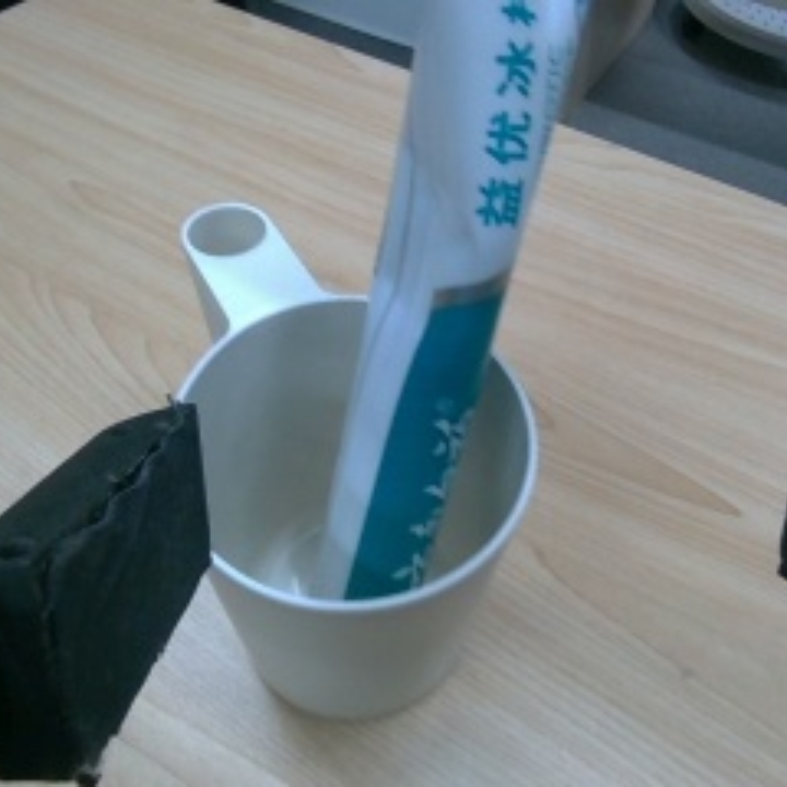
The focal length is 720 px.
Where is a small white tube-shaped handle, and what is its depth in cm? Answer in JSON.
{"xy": [254, 280], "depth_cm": 16.7}
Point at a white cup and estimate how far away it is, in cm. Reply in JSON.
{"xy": [352, 657], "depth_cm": 14.5}
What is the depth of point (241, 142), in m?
0.366
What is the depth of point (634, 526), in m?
0.244
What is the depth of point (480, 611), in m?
0.223
